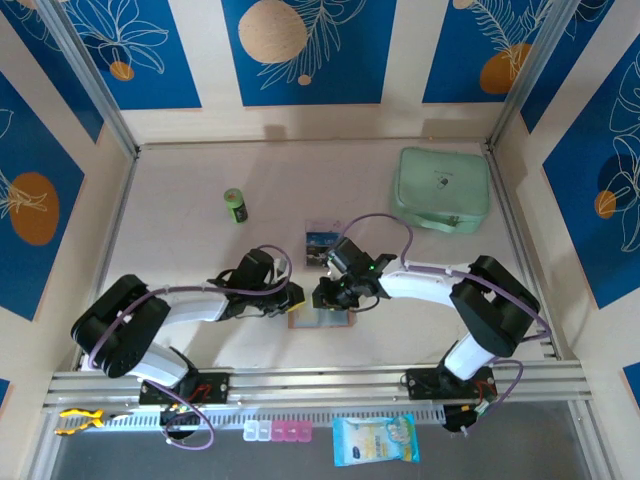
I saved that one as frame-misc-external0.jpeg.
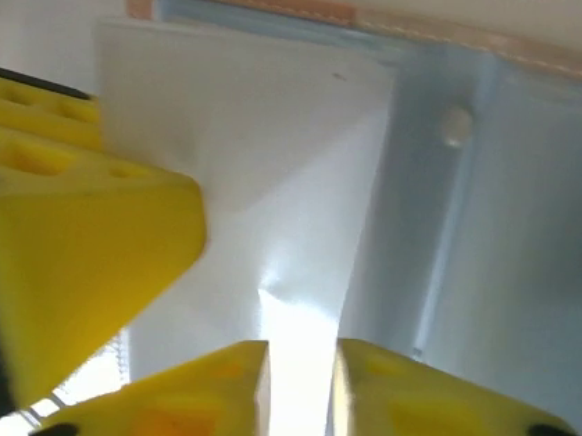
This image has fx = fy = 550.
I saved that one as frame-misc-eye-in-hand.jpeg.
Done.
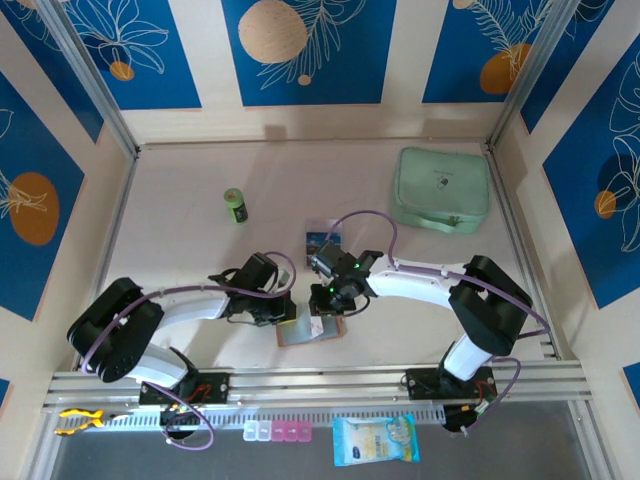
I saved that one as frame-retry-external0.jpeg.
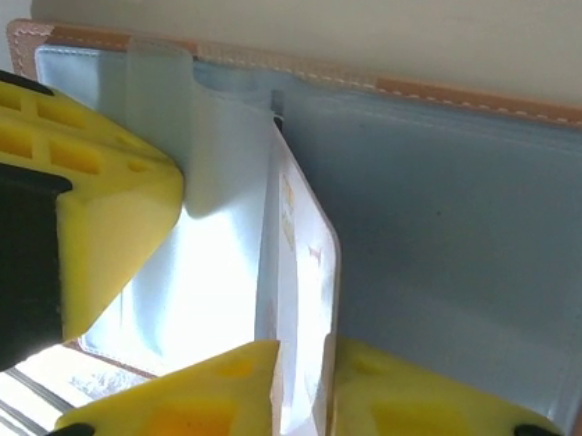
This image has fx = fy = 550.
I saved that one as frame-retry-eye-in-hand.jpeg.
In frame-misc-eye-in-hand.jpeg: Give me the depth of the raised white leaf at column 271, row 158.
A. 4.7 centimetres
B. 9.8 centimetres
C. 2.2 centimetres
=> B
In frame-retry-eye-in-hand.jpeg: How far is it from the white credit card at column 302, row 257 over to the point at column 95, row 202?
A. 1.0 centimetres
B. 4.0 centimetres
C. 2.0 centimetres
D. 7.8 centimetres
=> B
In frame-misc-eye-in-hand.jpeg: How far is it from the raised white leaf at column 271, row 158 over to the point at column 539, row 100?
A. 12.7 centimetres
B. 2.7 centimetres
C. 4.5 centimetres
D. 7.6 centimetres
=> C
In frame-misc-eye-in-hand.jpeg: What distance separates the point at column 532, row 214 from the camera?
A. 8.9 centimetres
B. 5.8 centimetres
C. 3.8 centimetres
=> A
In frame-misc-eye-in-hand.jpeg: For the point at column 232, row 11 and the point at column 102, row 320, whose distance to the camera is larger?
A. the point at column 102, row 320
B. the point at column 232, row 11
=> B
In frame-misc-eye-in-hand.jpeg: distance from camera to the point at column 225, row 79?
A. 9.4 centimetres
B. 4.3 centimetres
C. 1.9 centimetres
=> A
